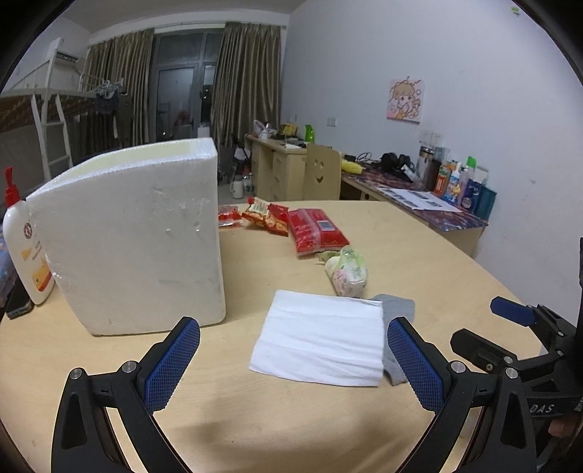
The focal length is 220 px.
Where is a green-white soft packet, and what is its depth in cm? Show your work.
Location: (346, 271)
Edges: (331, 280), (364, 263)
Apparent size = √((364 - 331)² + (280 - 263)²) = 37 px
Actual size ≈ 4.4 cm
Distance from the camera = focal length × actual size / apparent size = 220 × 4.4 / 37 = 26.2 cm
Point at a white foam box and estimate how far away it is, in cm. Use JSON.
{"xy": [135, 240], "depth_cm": 13.3}
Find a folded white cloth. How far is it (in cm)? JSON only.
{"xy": [320, 341], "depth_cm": 18.9}
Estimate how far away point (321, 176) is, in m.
1.007
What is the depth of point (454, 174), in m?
0.828
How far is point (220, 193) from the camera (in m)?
2.737
